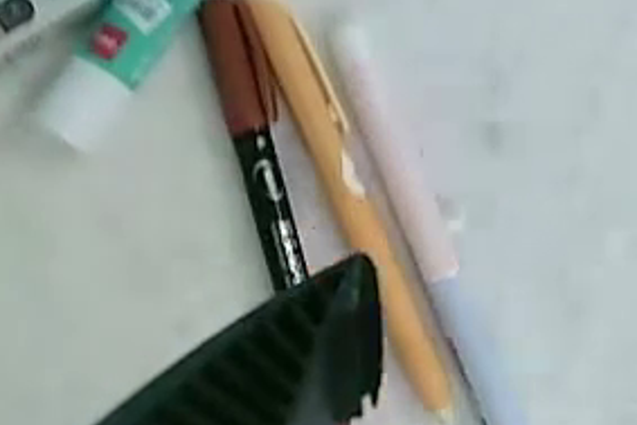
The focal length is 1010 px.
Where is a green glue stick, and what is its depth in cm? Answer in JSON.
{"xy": [131, 37], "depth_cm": 27.0}
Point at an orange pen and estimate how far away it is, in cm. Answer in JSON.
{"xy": [300, 75], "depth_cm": 29.0}
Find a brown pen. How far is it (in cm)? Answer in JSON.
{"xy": [235, 52], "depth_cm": 28.4}
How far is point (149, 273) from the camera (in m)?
0.28
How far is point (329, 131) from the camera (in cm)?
28.9
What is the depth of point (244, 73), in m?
0.28
